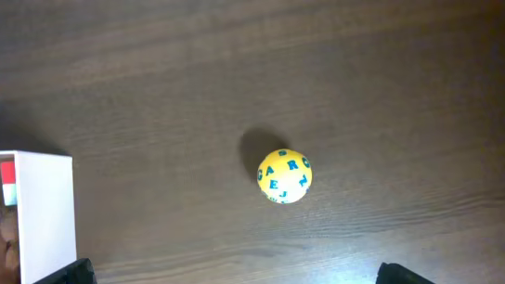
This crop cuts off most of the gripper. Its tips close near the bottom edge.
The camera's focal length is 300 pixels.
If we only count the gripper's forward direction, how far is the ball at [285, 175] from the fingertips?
9.3 inches
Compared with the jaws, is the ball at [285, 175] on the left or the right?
right
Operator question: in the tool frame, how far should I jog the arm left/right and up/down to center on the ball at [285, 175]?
right: 1.9 inches; down: 3.2 inches
